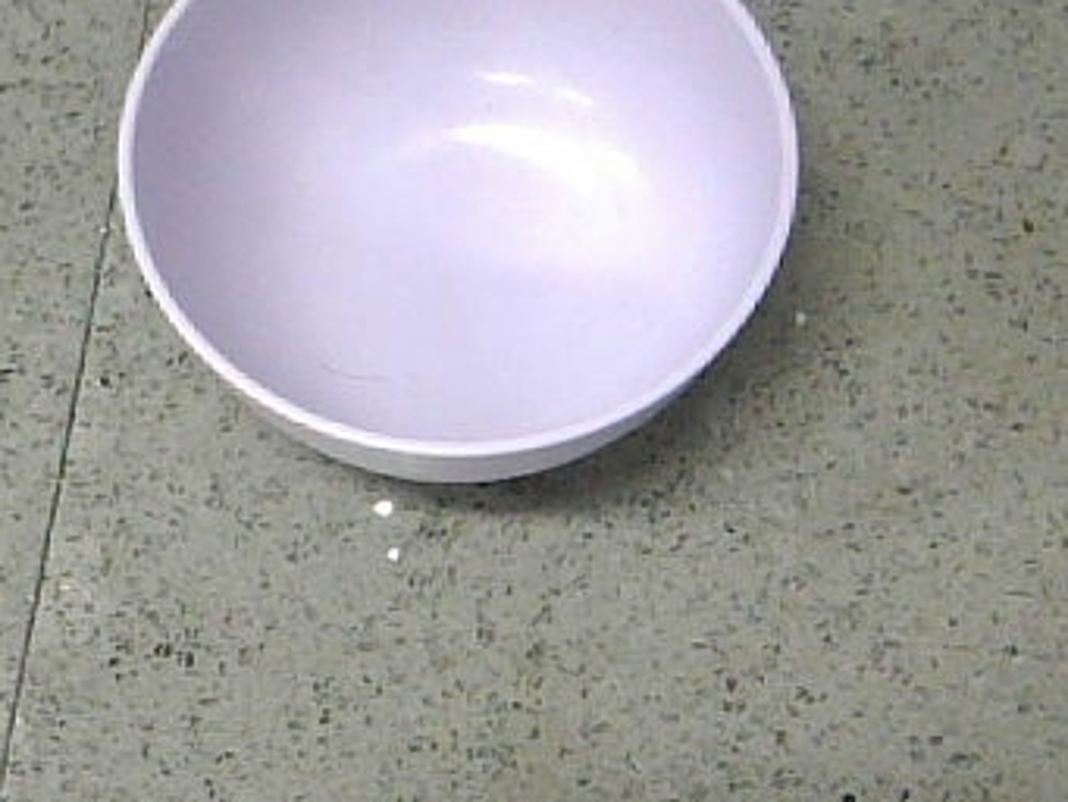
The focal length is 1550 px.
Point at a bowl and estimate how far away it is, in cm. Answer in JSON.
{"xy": [458, 148], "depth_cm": 35.8}
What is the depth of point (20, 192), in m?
0.37
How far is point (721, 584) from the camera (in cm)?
33.7
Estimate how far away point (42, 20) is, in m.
0.39
